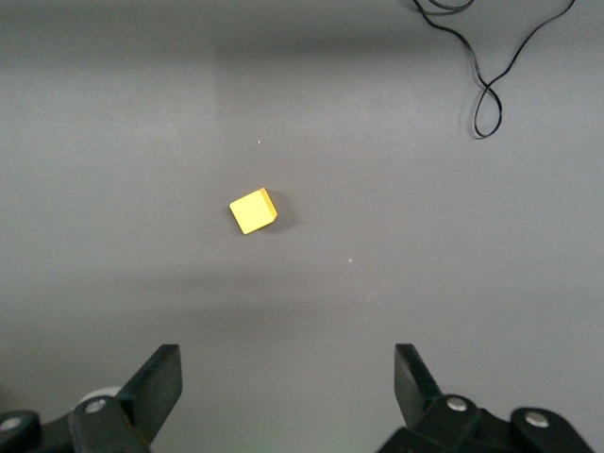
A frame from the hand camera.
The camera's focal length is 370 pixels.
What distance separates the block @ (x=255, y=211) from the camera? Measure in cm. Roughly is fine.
Roughly 53 cm.
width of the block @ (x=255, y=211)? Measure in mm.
Roughly 55 mm.
